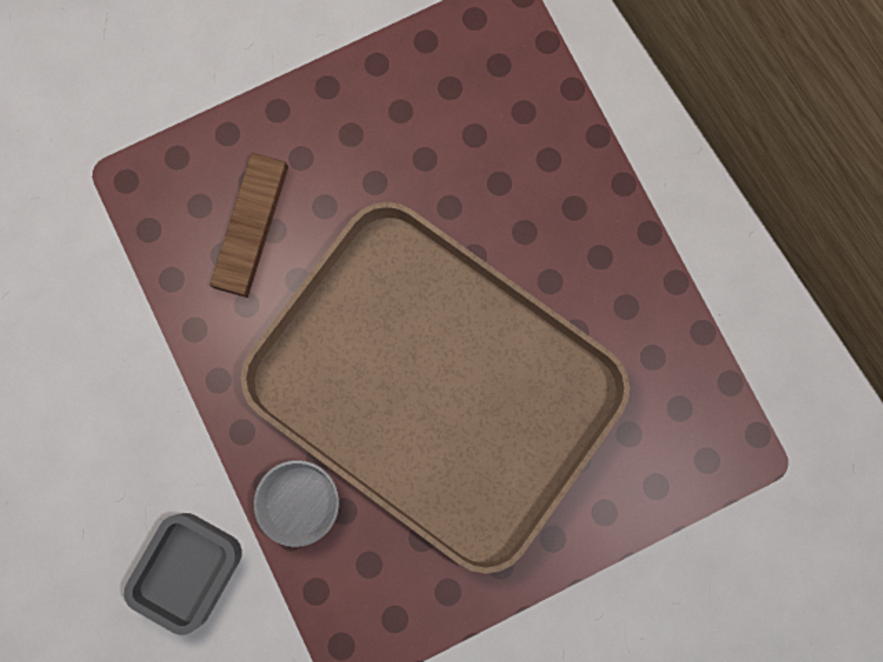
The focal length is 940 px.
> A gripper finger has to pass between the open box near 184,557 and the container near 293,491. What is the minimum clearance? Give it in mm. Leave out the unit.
27
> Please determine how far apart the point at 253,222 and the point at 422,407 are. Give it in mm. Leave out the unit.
219
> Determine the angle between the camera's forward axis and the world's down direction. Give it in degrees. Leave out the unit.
8
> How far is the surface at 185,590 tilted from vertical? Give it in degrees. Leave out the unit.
90
